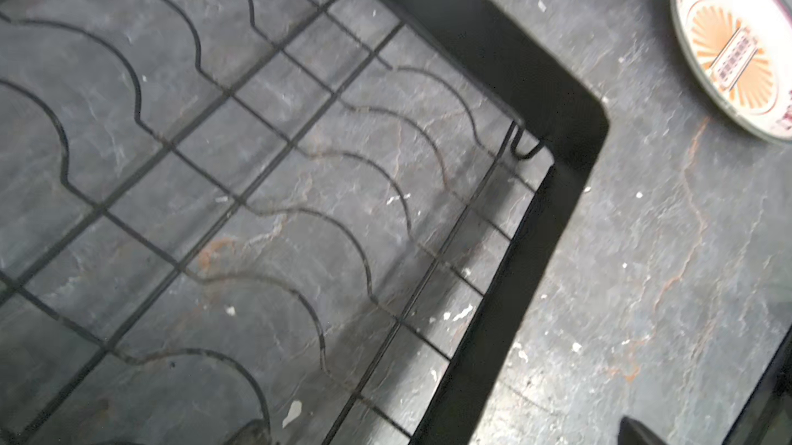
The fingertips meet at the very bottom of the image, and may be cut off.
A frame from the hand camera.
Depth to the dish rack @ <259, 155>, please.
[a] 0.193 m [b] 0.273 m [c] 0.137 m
[a]
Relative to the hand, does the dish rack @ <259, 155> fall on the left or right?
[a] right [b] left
[b]
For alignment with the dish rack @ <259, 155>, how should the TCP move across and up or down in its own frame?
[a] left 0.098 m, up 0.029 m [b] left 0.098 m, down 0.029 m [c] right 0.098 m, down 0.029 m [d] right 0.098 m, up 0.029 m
[a]
